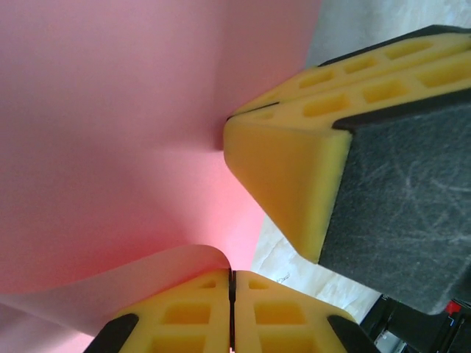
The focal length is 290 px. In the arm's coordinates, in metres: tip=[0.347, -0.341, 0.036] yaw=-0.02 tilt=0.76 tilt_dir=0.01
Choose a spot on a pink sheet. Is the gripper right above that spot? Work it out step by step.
Pink sheet: at (120, 90)
Going straight down, the gripper lands at: (200, 258)
Gap right in the picture ~ -0.020 m
Gap up in the picture ~ 0.061 m
Picture right, in the arm's axes = (cos(yaw), sin(yaw)) = (cos(-0.02), sin(-0.02)) = (1.000, -0.020)
Picture up, in the arm's axes = (-sin(yaw), cos(yaw)) = (0.020, 1.000)
Move = gap right * picture right + gap up * picture up = -0.020 * (1.000, -0.020) + 0.061 * (0.020, 1.000) = (-0.019, 0.061) m
Goal = tip + move = (0.347, -0.341) + (-0.019, 0.061) = (0.328, -0.280) m
Length of the move = sqrt((-0.019)**2 + 0.061**2) = 0.064 m
Lined up (within 0.02 m)? 0.064 >= 0.02, so no
